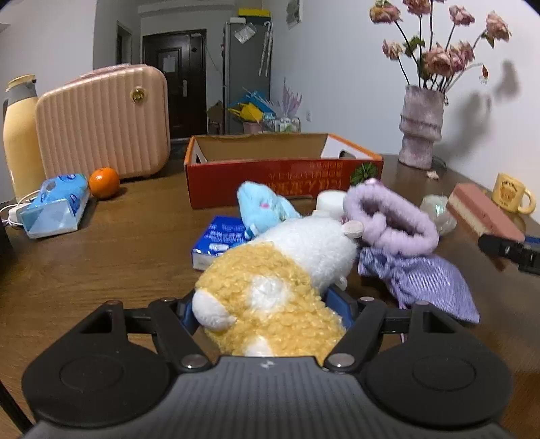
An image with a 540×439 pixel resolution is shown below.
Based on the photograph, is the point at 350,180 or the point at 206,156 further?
the point at 206,156

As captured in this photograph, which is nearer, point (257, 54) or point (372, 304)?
point (372, 304)

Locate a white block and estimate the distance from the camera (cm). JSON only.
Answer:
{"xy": [329, 201], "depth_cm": 33.2}

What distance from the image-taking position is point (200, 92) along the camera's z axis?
13.618ft

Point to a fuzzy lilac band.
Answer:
[388,220]

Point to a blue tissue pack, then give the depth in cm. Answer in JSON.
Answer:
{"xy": [219, 238], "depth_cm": 26.1}

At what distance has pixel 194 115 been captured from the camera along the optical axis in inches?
171.32

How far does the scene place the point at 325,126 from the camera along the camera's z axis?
1653 millimetres

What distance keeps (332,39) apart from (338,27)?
0.358 ft

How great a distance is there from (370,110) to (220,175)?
113.9cm

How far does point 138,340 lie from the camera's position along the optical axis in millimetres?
172

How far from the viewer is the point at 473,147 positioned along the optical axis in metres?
0.604

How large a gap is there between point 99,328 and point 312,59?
2102 mm

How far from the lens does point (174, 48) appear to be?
11.673 ft

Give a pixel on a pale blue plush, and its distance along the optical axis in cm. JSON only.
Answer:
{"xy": [263, 208], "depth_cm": 25.8}

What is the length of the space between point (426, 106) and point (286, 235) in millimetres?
674

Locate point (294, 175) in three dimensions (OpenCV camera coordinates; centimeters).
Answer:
(3.9, -7.6, 37.9)

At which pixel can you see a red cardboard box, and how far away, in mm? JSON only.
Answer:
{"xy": [270, 179], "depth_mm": 373}

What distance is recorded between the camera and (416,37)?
40.0cm

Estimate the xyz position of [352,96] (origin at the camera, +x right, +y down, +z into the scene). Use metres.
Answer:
(0.489, -0.749, 1.274)

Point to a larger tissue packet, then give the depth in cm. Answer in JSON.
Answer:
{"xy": [54, 206], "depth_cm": 27.5}

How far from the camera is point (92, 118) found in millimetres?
380
